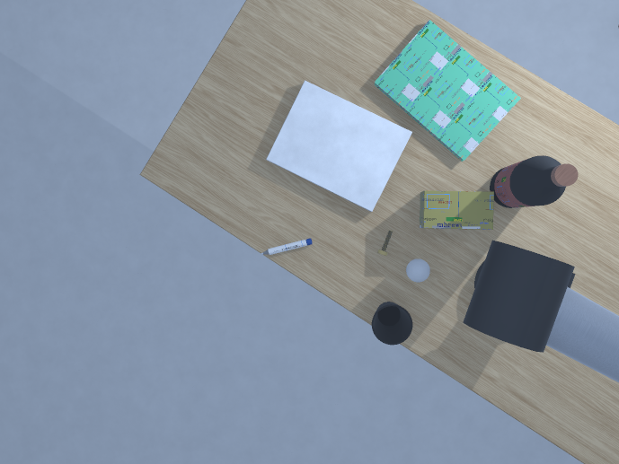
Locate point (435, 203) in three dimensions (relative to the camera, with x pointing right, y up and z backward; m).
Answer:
(0.217, 0.050, -1.064)

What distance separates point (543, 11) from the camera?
195.3cm

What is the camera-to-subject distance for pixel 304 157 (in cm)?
113.3

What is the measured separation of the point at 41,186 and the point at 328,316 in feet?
3.54

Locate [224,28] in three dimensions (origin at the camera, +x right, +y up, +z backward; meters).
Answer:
(-0.283, 0.676, -2.037)

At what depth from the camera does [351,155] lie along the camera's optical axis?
1.13 m

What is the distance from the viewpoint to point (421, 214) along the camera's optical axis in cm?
109.9

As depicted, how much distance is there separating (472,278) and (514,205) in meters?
0.16

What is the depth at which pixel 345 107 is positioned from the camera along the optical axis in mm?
1125

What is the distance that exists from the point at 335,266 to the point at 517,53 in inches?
46.94

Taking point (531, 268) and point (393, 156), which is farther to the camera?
point (393, 156)

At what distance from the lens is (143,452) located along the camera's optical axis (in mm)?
2087

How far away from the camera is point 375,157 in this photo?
1.12 metres

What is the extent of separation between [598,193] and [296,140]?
21.74 inches

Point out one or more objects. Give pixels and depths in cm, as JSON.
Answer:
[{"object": "book", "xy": [446, 91], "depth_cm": 111.2}, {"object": "marker", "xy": [287, 247], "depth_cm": 114.8}, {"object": "box", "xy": [339, 145], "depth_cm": 112.7}, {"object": "cup", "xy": [392, 323], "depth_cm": 114.3}]

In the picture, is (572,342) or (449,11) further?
(449,11)

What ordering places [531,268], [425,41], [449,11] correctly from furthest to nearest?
[449,11]
[425,41]
[531,268]

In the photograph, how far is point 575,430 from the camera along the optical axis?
1123 millimetres
